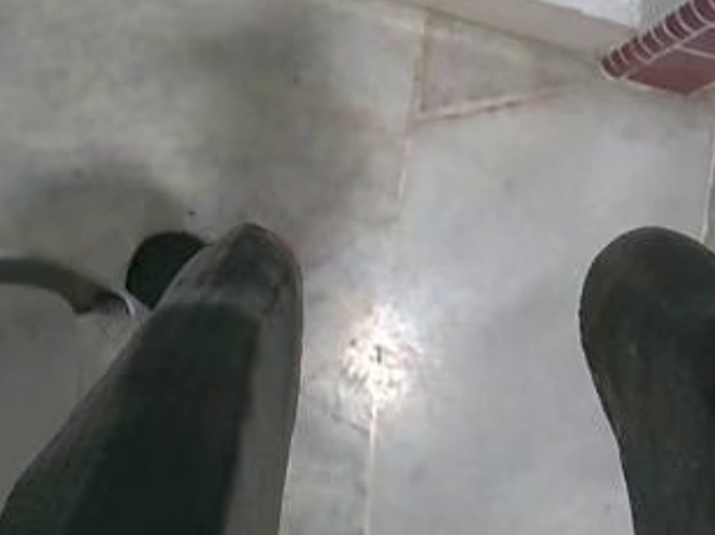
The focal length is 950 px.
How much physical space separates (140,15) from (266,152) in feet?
0.420

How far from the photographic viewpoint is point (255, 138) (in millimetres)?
660

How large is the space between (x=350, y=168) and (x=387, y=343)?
125mm

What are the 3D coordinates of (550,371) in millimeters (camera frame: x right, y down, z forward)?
(136, 73, 671)

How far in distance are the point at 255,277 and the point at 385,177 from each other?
585 mm

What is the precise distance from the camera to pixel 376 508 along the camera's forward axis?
0.674m

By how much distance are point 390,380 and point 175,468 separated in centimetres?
61.1

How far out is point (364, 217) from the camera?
0.665 m

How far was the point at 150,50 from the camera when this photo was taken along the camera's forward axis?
65.1 cm

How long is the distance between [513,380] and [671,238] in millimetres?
583

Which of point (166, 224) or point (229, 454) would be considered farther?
point (166, 224)

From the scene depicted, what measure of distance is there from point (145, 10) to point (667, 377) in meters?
0.621

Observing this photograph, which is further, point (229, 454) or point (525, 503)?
point (525, 503)

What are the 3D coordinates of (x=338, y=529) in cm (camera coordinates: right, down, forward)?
(-1.3, 18.3, 67.5)

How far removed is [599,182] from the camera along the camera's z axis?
66.6 cm

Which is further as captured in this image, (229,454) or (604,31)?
(604,31)

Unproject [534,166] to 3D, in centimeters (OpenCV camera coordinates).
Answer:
(12.5, -7.2, 66.5)

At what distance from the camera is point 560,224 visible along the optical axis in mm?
667

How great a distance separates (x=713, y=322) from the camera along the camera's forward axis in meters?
0.077

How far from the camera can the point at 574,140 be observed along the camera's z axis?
0.665 meters

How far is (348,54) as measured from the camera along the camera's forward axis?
657mm
